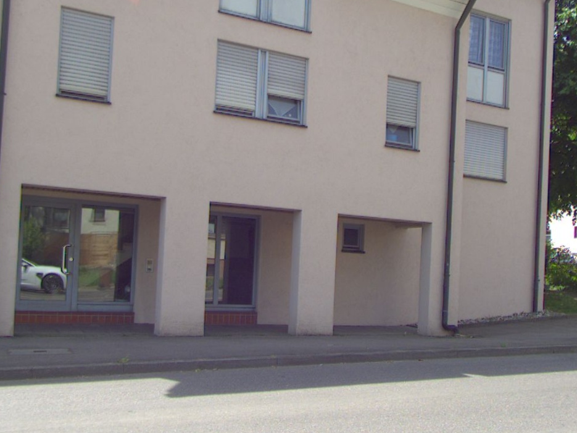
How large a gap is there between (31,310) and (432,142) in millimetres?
8458

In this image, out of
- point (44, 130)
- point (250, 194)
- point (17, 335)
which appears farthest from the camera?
point (250, 194)

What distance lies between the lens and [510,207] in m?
16.2

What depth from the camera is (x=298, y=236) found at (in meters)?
11.3

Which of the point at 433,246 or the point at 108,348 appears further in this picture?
the point at 433,246

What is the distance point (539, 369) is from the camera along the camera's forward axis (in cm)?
812

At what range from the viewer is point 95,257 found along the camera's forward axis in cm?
1439

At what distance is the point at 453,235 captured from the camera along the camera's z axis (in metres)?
13.0

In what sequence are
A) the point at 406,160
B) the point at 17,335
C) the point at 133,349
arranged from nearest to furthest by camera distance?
the point at 133,349
the point at 17,335
the point at 406,160

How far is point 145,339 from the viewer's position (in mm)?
8653

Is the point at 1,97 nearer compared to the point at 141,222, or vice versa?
the point at 1,97

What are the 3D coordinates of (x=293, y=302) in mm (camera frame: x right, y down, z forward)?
(86, 1550, 11273)

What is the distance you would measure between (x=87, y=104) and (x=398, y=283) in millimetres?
8260

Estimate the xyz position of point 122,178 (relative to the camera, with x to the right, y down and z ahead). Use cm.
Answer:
(-269, -59, 971)

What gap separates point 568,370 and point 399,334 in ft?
11.1

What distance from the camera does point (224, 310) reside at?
12.3 m

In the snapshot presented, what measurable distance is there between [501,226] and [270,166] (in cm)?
778

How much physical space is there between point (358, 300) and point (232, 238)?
13.9ft

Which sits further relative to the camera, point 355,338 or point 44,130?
point 355,338

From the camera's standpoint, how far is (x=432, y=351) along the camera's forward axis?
886 centimetres

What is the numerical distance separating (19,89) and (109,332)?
380 cm

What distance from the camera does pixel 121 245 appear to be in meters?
14.0

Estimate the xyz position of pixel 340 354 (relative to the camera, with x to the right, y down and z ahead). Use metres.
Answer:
(0.69, 1.79, 8.21)
